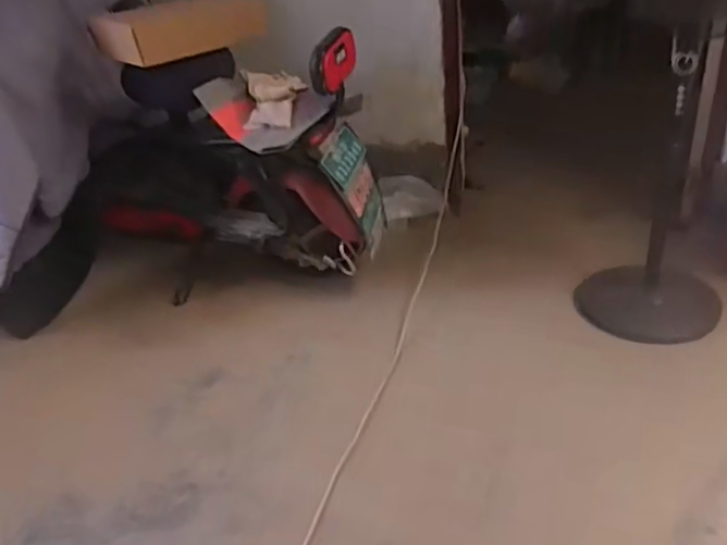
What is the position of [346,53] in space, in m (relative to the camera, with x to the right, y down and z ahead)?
(-0.034, -0.513, 1.569)

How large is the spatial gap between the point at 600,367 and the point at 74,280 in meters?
1.834

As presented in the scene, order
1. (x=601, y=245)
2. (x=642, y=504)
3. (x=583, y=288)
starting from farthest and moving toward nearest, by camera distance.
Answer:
(x=601, y=245) → (x=583, y=288) → (x=642, y=504)

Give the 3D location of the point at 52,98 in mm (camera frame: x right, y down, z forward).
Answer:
(-886, -495, 1976)

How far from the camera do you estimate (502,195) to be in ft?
9.470

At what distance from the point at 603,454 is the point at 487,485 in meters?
0.269

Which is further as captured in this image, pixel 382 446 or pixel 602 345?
pixel 602 345

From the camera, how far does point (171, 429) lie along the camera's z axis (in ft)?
5.575

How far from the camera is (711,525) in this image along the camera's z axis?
1.120 m

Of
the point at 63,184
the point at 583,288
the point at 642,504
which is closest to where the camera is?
the point at 642,504

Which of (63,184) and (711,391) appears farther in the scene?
(63,184)

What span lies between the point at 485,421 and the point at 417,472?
213 millimetres

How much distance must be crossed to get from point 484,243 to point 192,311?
1.075m

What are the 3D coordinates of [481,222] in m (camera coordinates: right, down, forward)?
(0.483, -0.198, 2.582)

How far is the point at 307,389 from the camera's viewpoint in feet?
5.465

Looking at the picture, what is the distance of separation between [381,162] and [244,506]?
4.519 feet

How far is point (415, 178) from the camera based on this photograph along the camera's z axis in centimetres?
232.7

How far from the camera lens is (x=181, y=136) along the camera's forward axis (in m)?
2.123

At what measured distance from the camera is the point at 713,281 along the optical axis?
1.726 metres

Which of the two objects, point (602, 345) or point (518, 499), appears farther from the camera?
point (602, 345)

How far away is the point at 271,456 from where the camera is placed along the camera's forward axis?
4.841 ft

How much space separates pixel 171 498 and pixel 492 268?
1228 mm

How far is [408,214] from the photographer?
2355mm
